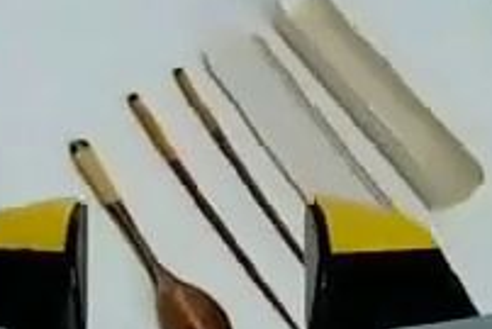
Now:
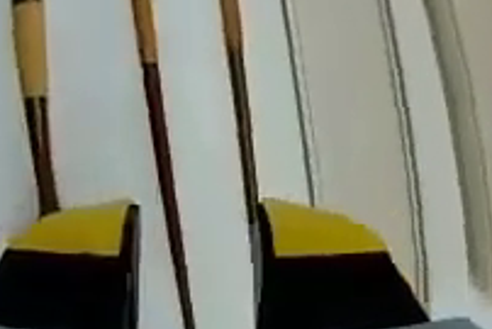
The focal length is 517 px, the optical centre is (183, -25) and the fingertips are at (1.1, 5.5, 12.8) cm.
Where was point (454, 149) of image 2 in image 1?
[373, 145]
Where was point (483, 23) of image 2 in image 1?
[354, 69]
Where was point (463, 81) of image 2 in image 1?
[359, 106]
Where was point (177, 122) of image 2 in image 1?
[209, 192]
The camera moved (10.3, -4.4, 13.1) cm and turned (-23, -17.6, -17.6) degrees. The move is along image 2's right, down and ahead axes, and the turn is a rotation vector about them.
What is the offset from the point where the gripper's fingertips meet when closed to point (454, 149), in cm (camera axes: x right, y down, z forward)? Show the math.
Match in image 1: (373, 145)
Lens distortion: significant, but it mostly cancels in the depth
Corrected for the turn = (373, 145) rotated by (23, 17.6, 17.6) degrees = (520, 22)
Disparity in y = 22 - 149 = -127 px
Pixels from centre = 22 - (-25) = 47 px
Depth = (focal length × move down - pixels from centre × move ahead) / disparity = (517 × (-4.4) - 47 × 13.1) / (-127) = (-2274.8 - 615.7) / (-127) = -2890.5 / (-127) = 22.8 cm
Right of the camera ≈ 13.8 cm
Down from the camera ≈ 8.9 cm
From the fingertips = (right, down, depth) - fingertips = (13.8, 8.9, 22.8) - (1.1, 5.5, 12.8) = (12.7, 3.4, 10.0) cm
If I closed now, would that point be between the fingertips? no
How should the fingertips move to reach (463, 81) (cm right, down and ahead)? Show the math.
Match in image 1: (359, 106)
Lens distortion: significant, but it mostly cancels in the depth
Corrected for the turn = (359, 106) rotated by (23, 17.6, 17.6) degrees = (526, -20)
Disparity in y = -20 - 81 = -101 px
Pixels from centre = -20 - (-25) = 5 px
Depth = (focal length × move down - pixels from centre × move ahead) / disparity = (517 × (-4.4) - 5 × 13.1) / (-101) = (-2274.8 - 65.5) / (-101) = -2340.3 / (-101) = 23.2 cm
Right of the camera ≈ 14.3 cm
Down from the camera ≈ 5.4 cm
From the fingertips = (right, down, depth) - fingertips = (14.3, 5.4, 23.2) - (1.1, 5.5, 12.8) = (13.2, -0.1, 10.4) cm
If I closed now, would that point be between the fingertips? no
